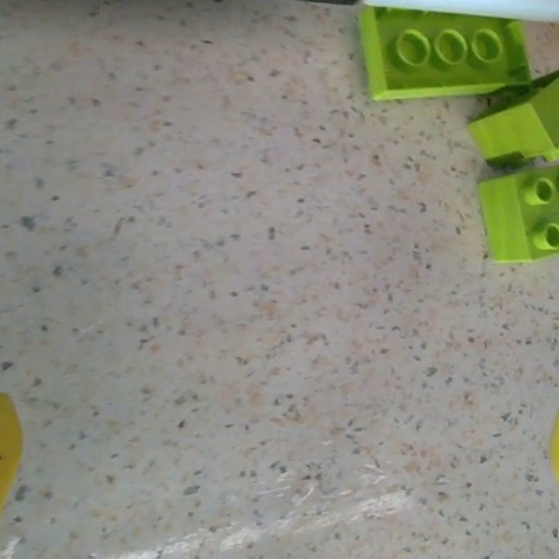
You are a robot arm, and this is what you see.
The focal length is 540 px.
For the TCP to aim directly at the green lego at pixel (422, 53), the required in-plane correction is 1.9 in to the right and 1.6 in up.
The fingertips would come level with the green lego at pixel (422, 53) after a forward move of 5.1 in.
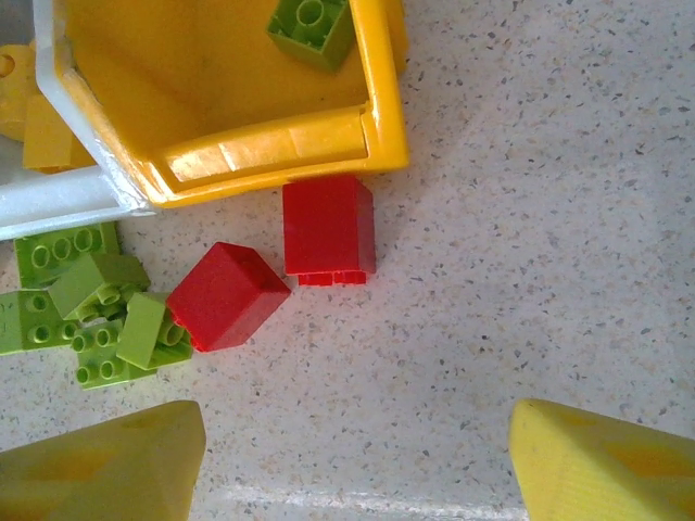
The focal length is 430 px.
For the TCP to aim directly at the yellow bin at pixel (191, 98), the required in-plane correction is 3.3 in to the left and 2.1 in up.
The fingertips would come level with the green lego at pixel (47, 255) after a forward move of 6.0 in.
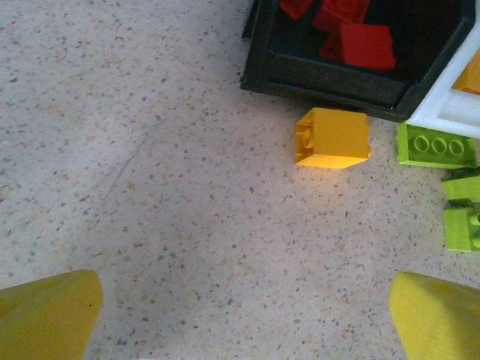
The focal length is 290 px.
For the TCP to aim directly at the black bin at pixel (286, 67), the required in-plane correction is 1.0 in to the right and 2.1 in up.
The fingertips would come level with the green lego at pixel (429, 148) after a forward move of 5.7 in.
